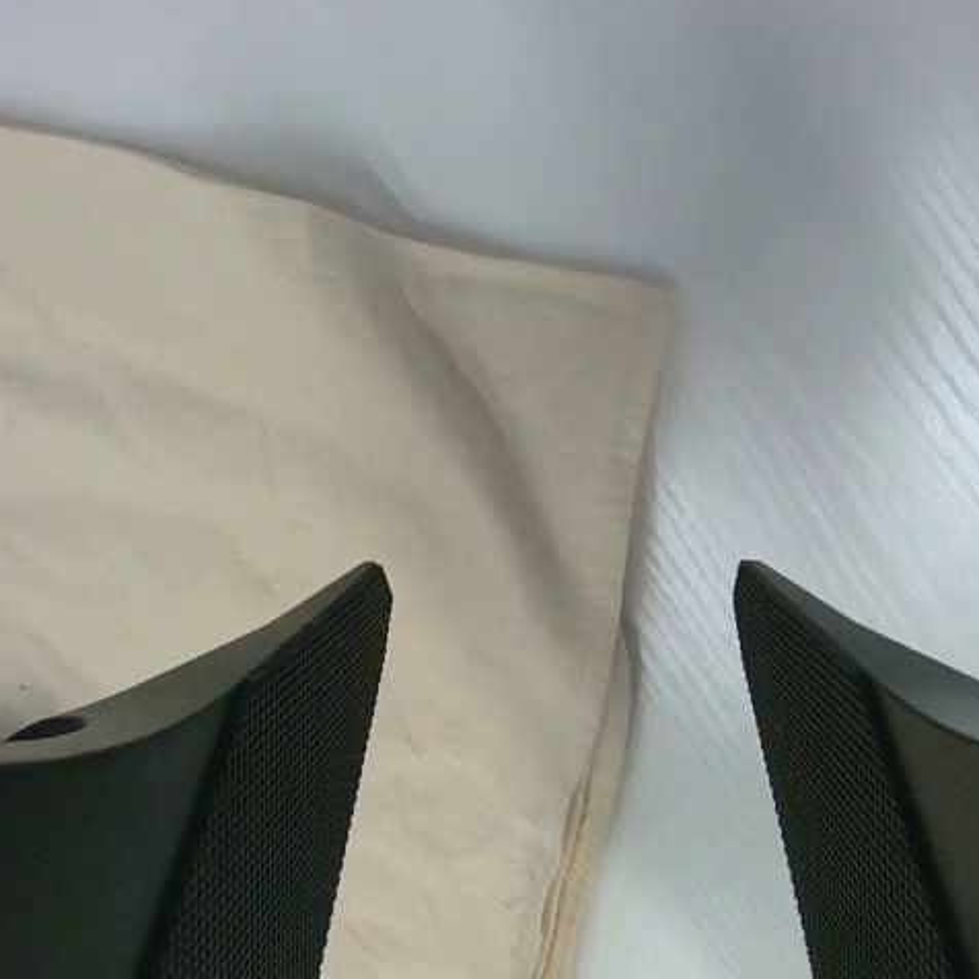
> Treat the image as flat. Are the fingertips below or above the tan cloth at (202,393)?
below
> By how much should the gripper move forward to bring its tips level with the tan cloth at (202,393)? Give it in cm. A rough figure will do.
9 centimetres
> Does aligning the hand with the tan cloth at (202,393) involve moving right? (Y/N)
N
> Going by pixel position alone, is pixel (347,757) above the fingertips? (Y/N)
N
